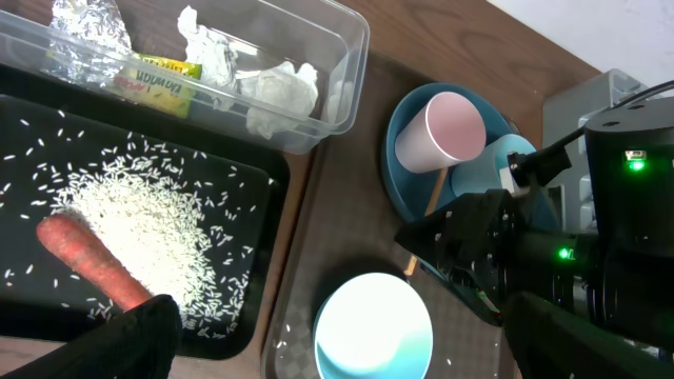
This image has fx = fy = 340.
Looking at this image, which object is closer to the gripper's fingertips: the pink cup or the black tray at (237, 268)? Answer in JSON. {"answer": "black tray"}
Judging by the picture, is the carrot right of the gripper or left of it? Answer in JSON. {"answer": "left"}
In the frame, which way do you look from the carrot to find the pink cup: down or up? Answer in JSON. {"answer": "up"}
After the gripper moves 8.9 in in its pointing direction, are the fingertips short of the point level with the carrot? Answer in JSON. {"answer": false}
